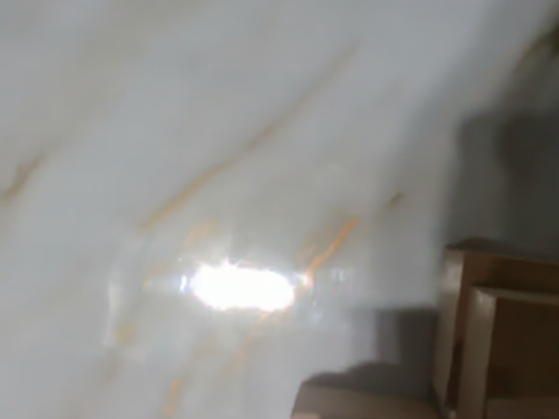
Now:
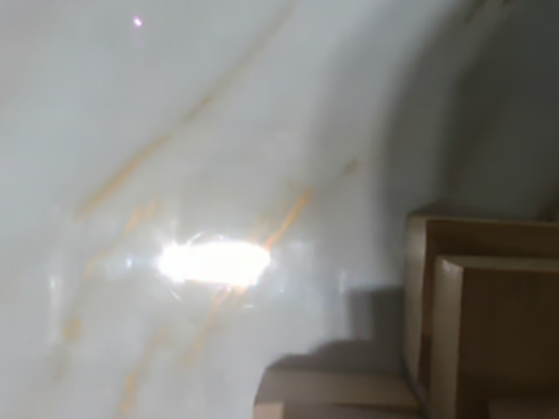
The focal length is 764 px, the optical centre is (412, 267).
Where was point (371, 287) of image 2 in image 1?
[408, 313]
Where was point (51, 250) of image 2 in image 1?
[114, 258]
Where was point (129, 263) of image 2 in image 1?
[184, 277]
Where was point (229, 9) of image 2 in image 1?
[295, 48]
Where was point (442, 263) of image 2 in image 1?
[476, 294]
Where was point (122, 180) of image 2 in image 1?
[184, 198]
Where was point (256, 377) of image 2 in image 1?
[293, 390]
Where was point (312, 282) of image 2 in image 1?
[351, 305]
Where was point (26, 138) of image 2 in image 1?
[100, 154]
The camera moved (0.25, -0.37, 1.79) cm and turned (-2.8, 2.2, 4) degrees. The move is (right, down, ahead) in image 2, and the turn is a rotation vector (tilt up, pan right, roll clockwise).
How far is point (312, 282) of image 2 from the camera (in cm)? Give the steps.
Same point in image 1: (351, 305)
Lens distortion: small
With the camera's turn undone = (351, 305) rotated by (2.8, -2.2, -4) degrees = (323, 273)
Disparity in x = 323 − 312 = 11 px
Pixels from centre = 323 − 412 = -89 px
Depth = (focal length × move right − pixels from centre × move ahead) / disparity = (764 × 0.25 − (-89) × 1.79) / 11 = (191 − (-159.31)) / 11 = 350.31 / 11 = 31.8 cm
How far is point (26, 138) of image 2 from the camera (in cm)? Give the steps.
Same point in image 1: (100, 154)
Lens distortion: small
With the camera's turn undone = (100, 154) rotated by (2.8, -2.2, -4) degrees = (54, 137)
Disparity in x = 54 − 26 = 28 px
Pixels from centre = 54 − 412 = -358 px
Depth = (focal length × move right − pixels from centre × move ahead) / disparity = (764 × 0.25 − (-358) × 1.79) / 28 = (191 − (-640.82)) / 28 = 831.82 / 28 = 29.7 cm
